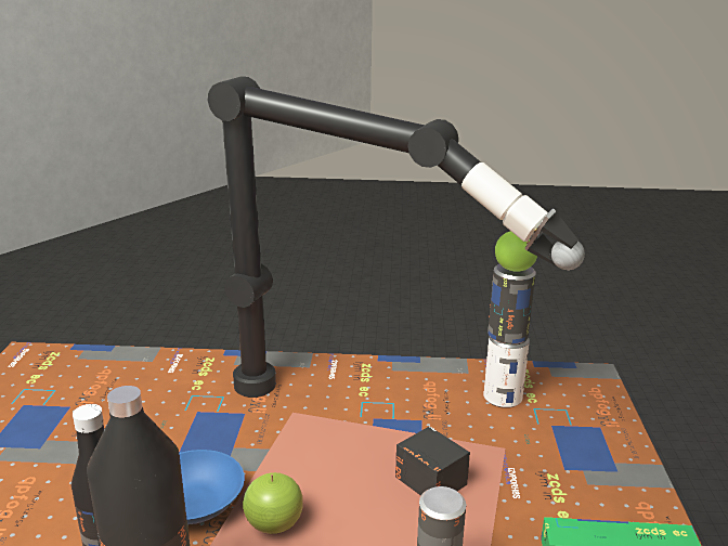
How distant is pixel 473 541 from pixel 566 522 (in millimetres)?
121

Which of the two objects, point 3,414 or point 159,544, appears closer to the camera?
point 159,544

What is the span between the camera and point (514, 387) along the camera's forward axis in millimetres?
1202

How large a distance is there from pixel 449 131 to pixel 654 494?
0.593m

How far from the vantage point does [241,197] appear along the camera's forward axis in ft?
3.641

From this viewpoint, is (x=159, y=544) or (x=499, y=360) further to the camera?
(x=499, y=360)

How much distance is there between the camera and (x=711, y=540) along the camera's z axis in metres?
2.150

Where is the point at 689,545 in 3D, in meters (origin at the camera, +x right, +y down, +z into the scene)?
(0.403, 0.337, 0.893)

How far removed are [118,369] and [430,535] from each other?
73.2 cm

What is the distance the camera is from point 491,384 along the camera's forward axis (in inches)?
47.79

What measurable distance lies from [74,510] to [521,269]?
72.6 cm

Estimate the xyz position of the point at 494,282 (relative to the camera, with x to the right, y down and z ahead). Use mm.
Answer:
(207, 15, 1149)

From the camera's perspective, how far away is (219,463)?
3.432 feet

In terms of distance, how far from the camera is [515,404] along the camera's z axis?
121.9cm

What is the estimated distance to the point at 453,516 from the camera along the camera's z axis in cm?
80.3

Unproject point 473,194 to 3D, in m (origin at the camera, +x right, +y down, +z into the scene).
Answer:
(0.149, -0.107, 0.984)

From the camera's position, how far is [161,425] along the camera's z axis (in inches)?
46.13

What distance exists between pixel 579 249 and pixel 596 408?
0.401m

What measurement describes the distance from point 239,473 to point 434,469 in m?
0.270

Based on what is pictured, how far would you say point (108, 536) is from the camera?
72.0 centimetres
